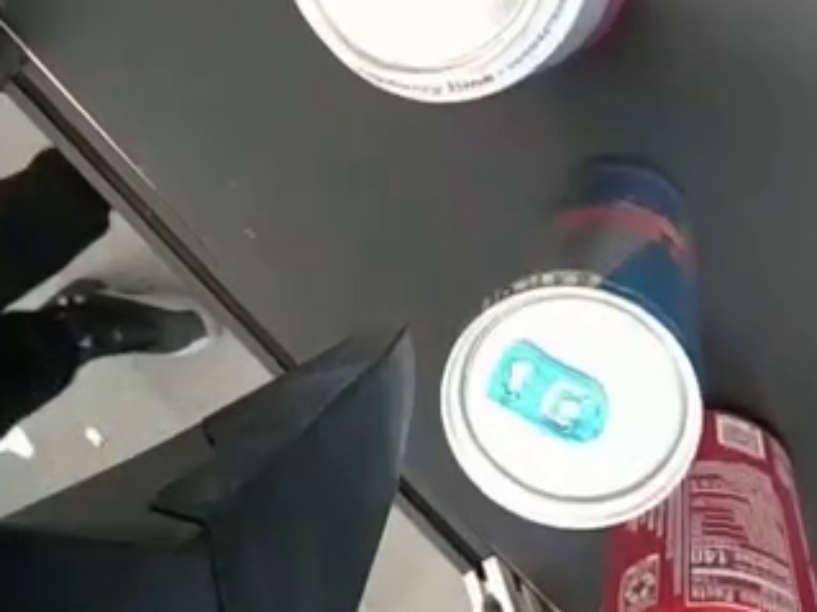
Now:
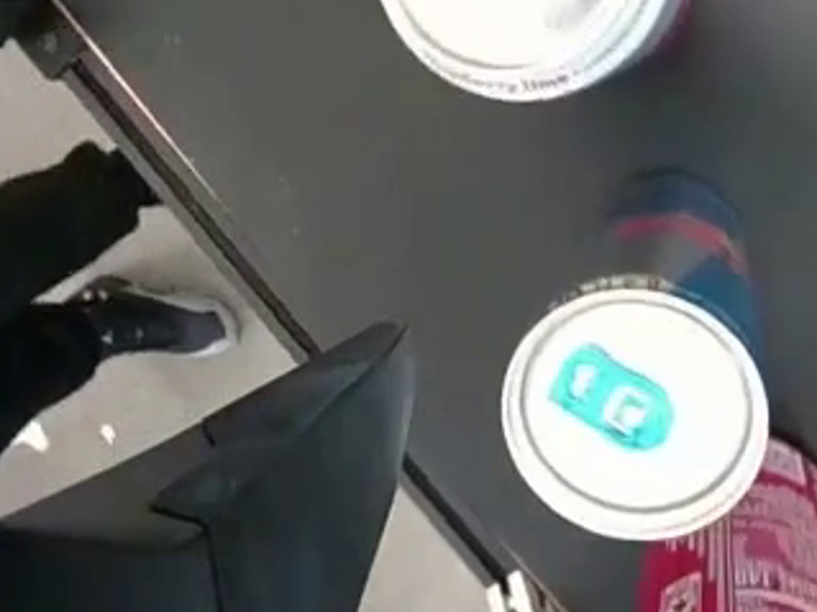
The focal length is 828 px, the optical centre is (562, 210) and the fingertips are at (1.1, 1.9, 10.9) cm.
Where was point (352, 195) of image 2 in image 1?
[301, 197]
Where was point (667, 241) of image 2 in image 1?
[604, 234]
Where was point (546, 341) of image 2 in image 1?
[482, 339]
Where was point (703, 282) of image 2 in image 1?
[637, 276]
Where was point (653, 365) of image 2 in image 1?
[588, 360]
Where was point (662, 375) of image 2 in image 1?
[597, 369]
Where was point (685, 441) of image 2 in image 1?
[622, 432]
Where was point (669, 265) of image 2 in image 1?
[606, 258]
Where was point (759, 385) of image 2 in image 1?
[692, 377]
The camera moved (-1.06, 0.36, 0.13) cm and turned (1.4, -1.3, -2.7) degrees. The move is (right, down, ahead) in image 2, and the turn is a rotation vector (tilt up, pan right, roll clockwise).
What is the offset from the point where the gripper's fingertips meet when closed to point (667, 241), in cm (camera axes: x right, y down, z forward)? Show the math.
In image 1: (604, 234)
Lens distortion: small
Without the rotation = (604, 234) rotated by (-1.4, 1.3, 2.7) degrees = (621, 257)
Shift in x = 621 - 667 = -46 px
Pixels from centre = 621 - 562 = 59 px
Depth = (focal length * move right - pixels from centre * move ahead) / shift = (828 * (-1.06) - 59 * 0.13) / (-46) = (-877.68 - 7.67) / (-46) = -885.35 / (-46) = 19.2 cm
Right of the camera = (x - centre x) * depth / focal length = (667 - 562) * 19.2 / 828 = 2.4 cm
Down from the camera = (y - centre y) * depth / focal length = (241 - 210) * 19.2 / 828 = 0.7 cm
From the fingertips = (right, down, depth) - fingertips = (2.4, 0.7, 19.2) - (1.1, 1.9, 10.9) = (1.3, -1.2, 8.3) cm
Would closing now pinch that exact spot? no
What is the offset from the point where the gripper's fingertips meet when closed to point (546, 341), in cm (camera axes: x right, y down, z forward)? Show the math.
In image 1: (482, 339)
Lens distortion: small
Without the rotation = (482, 339) rotated by (-1.4, 1.3, 2.7) degrees = (494, 356)
Shift in x = 494 - 546 = -52 px
Pixels from centre = 494 - 562 = -68 px
Depth = (focal length * move right - pixels from centre * move ahead) / shift = (828 * (-1.06) - (-68) * 0.13) / (-52) = (-877.68 - (-8.84)) / (-52) = -868.84 / (-52) = 16.7 cm
Right of the camera = (x - centre x) * depth / focal length = (546 - 562) * 16.7 / 828 = -0.3 cm
Down from the camera = (y - centre y) * depth / focal length = (341 - 210) * 16.7 / 828 = 2.6 cm
From the fingertips = (right, down, depth) - fingertips = (-0.3, 2.6, 16.7) - (1.1, 1.9, 10.9) = (-1.4, 0.7, 5.8) cm
Would closing now pinch that exact spot? no
